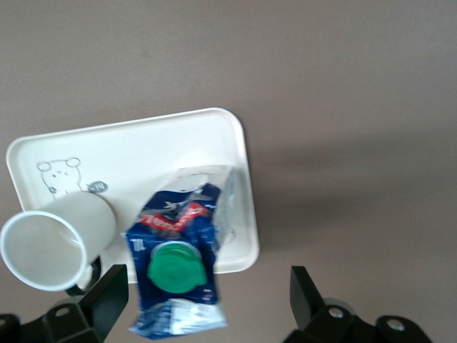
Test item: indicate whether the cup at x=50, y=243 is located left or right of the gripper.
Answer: left
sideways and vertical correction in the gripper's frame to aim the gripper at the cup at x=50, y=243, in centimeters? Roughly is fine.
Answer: left: 22 / down: 5
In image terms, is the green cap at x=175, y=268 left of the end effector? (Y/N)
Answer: Y
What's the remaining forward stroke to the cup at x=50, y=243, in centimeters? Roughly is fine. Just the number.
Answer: 19
